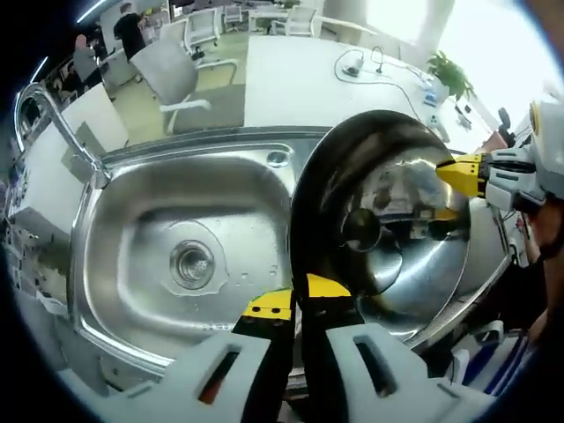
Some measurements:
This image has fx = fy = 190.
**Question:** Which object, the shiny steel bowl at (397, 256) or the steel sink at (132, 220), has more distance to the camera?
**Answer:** the steel sink

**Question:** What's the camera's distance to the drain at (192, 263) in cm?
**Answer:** approximately 35.5 centimetres

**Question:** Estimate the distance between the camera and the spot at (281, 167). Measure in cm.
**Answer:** approximately 30.3 centimetres

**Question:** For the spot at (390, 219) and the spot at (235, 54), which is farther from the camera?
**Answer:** the spot at (235, 54)

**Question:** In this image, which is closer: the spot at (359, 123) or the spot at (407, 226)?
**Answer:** the spot at (359, 123)

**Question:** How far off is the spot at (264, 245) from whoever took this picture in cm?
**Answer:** approximately 37.0 centimetres

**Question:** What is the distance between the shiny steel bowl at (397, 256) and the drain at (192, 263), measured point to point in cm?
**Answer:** approximately 38.2 centimetres

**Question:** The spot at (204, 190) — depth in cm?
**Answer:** approximately 34.9 centimetres

